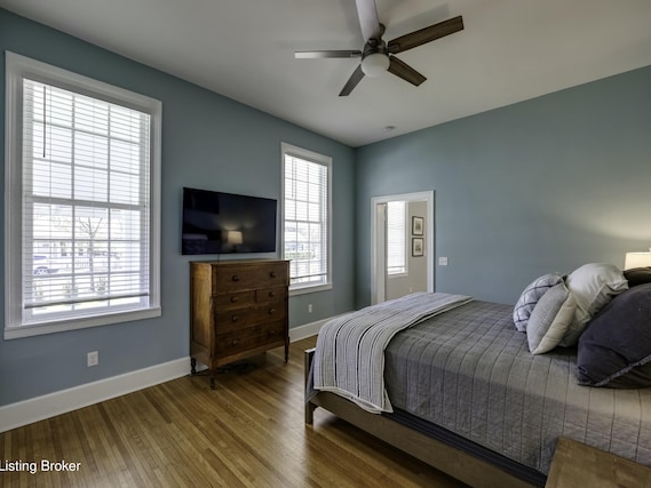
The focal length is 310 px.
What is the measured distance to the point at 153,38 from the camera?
96.1 inches

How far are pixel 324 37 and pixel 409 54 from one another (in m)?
0.76

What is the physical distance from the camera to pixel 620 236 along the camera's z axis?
10.1 ft

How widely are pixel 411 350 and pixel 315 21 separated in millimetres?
2404

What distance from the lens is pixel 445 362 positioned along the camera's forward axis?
165cm

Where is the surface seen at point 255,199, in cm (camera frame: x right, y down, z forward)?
(-84, -53, 364)

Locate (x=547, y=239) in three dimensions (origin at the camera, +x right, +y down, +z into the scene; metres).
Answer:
(2.48, -0.05, 3.49)

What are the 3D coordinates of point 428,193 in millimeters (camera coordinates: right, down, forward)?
(1456, -715, 4379)

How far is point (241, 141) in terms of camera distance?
143 inches

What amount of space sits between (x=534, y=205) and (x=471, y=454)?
9.92ft

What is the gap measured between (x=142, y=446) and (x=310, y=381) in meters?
1.17

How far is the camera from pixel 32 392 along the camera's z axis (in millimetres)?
2224

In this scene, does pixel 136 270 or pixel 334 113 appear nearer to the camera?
pixel 136 270

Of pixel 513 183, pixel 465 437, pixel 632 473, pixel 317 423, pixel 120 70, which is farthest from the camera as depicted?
pixel 513 183

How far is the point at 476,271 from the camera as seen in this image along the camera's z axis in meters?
3.98

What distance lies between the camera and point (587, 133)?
3247 millimetres

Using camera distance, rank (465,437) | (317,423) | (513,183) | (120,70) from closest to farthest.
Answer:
(465,437) → (317,423) → (120,70) → (513,183)

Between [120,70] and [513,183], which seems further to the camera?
[513,183]

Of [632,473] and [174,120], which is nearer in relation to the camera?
[632,473]

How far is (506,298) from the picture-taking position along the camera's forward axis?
3741 millimetres

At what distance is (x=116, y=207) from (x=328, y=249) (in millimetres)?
2900

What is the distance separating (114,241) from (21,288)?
0.69 m

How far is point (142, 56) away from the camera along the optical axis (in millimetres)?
2687
